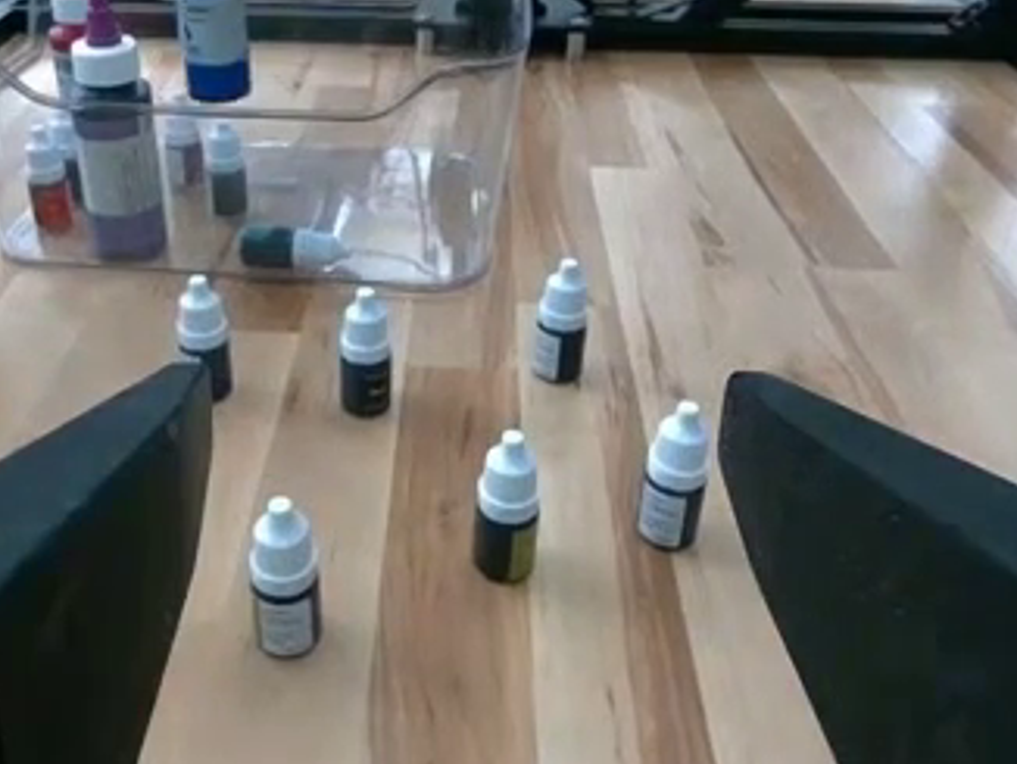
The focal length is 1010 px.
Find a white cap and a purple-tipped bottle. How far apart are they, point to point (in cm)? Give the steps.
White cap: at (285, 550), depth ≈ 26.5 cm
Purple-tipped bottle: at (113, 126), depth ≈ 42.8 cm
Difference across the image ≈ 15.9 cm
Depth difference = 42.8 - 26.5 = 16.3 cm
Distance = sqrt(difference across the image^2 + depth difference^2) = sqrt(15.9^2 + 16.3^2) = 22.8 cm
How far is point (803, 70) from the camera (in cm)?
70.9
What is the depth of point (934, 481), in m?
0.078
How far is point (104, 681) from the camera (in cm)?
7.8
